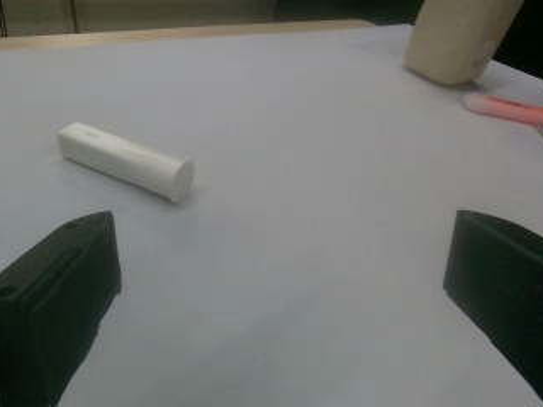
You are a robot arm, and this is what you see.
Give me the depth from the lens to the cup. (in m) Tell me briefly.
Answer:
The scene depth at the cup is 0.402 m.
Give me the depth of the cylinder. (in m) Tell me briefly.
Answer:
The scene depth at the cylinder is 0.218 m.
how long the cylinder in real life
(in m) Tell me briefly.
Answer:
Along its longest axis, the cylinder measures 0.091 m.
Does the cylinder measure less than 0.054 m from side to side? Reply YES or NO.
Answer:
YES
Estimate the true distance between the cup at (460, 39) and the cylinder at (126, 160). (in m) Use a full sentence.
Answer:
The 3D distance between the cup and the cylinder comes to 0.391 m.
